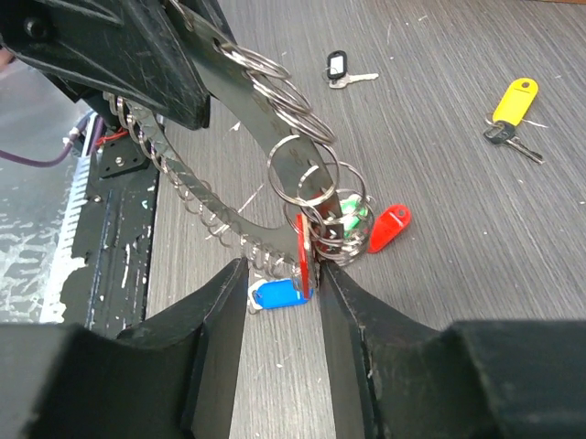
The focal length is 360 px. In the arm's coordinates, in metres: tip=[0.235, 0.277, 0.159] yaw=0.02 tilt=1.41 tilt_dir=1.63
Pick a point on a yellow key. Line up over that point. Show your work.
Yellow key: at (513, 98)
Going straight down, the gripper lands at: (336, 343)
Offset right in the picture ≈ 0.173 m
Offset up in the picture ≈ 0.191 m
Picture right, in the arm's axes = (cos(yaw), sin(yaw)) = (cos(0.02), sin(0.02)) = (1.000, 0.020)
Picture up, in the arm's axes = (-sin(yaw), cos(yaw)) = (-0.020, 1.000)
Move = offset right × picture right + offset up × picture up = 0.173 × (1.000, 0.020) + 0.191 × (-0.020, 1.000) = (0.169, 0.194) m
Goal = tip + move = (0.235, 0.277) + (0.169, 0.194) = (0.404, 0.471) m
Distance to move = √(0.169² + 0.194²) = 0.257 m
Lined up to begin with (within 0.02 m)? 0.257 ≥ 0.02, so no
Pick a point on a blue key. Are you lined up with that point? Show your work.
Blue key: at (277, 294)
Going straight down, the gripper lands at: (336, 343)
Offset right in the picture ≈ -0.045 m
Offset up in the picture ≈ 0.040 m
Picture right, in the arm's axes = (cos(yaw), sin(yaw)) = (cos(0.02), sin(0.02)) = (1.000, 0.020)
Picture up, in the arm's axes = (-sin(yaw), cos(yaw)) = (-0.020, 1.000)
Move = offset right × picture right + offset up × picture up = -0.045 × (1.000, 0.020) + 0.040 × (-0.020, 1.000) = (-0.046, 0.039) m
Goal = tip + move = (0.235, 0.277) + (-0.046, 0.039) = (0.189, 0.316) m
Distance to move = √((-0.046)² + 0.039²) = 0.060 m
Lined up (within 0.02 m)? 0.060 ≥ 0.02, so no
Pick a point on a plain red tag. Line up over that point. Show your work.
Plain red tag: at (389, 226)
Going straight down, the gripper lands at: (336, 343)
Offset right in the picture ≈ 0.052 m
Offset up in the picture ≈ 0.086 m
Picture right, in the arm's axes = (cos(yaw), sin(yaw)) = (cos(0.02), sin(0.02)) = (1.000, 0.020)
Picture up, in the arm's axes = (-sin(yaw), cos(yaw)) = (-0.020, 1.000)
Move = offset right × picture right + offset up × picture up = 0.052 × (1.000, 0.020) + 0.086 × (-0.020, 1.000) = (0.050, 0.087) m
Goal = tip + move = (0.235, 0.277) + (0.050, 0.087) = (0.285, 0.364) m
Distance to move = √(0.050² + 0.087²) = 0.100 m
Lined up to begin with (within 0.02 m)? 0.100 ≥ 0.02, so no
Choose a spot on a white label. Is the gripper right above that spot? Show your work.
White label: at (337, 65)
Going straight down, the gripper lands at: (336, 343)
Offset right in the picture ≈ 0.025 m
Offset up in the picture ≈ 0.302 m
Picture right, in the arm's axes = (cos(yaw), sin(yaw)) = (cos(0.02), sin(0.02)) = (1.000, 0.020)
Picture up, in the arm's axes = (-sin(yaw), cos(yaw)) = (-0.020, 1.000)
Move = offset right × picture right + offset up × picture up = 0.025 × (1.000, 0.020) + 0.302 × (-0.020, 1.000) = (0.019, 0.302) m
Goal = tip + move = (0.235, 0.277) + (0.019, 0.302) = (0.254, 0.579) m
Distance to move = √(0.019² + 0.302²) = 0.303 m
Lined up (within 0.02 m)? 0.303 ≥ 0.02, so no
